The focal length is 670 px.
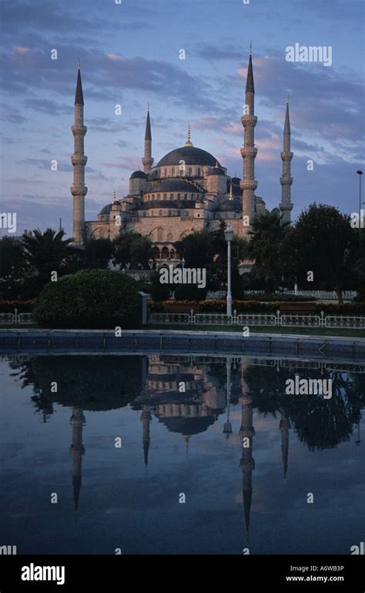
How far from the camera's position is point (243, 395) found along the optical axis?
47.7 ft

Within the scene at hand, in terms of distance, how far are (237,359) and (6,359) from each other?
23.3 ft

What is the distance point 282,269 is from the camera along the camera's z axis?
1366 inches

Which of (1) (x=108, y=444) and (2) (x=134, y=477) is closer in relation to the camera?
(2) (x=134, y=477)

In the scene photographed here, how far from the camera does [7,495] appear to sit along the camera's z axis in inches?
315

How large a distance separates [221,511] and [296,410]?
5594 mm

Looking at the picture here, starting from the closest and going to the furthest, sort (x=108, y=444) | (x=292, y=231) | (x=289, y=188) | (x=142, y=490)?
(x=142, y=490), (x=108, y=444), (x=292, y=231), (x=289, y=188)

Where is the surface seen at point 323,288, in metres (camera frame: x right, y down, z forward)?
(8.16, -0.47, 38.84)

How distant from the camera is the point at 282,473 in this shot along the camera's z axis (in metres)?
8.96

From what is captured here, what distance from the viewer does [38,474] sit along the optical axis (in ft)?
29.0

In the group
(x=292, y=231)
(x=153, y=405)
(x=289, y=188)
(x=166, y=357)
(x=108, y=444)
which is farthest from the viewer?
(x=289, y=188)

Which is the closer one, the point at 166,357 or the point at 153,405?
the point at 153,405

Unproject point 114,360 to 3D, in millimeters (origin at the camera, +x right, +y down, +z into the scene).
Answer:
(-2051, 1935, 20125)

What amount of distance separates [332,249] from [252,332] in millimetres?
8786

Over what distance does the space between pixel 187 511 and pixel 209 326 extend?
1968 centimetres

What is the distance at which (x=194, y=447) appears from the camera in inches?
402

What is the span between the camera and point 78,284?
25.8 meters

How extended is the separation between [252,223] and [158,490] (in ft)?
104

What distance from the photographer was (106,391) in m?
15.1

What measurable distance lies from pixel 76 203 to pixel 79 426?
60386 mm

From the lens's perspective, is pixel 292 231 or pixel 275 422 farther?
pixel 292 231

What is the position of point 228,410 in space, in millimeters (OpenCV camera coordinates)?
(891, 2210, 13008)

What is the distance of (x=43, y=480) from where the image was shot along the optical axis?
8.57 m
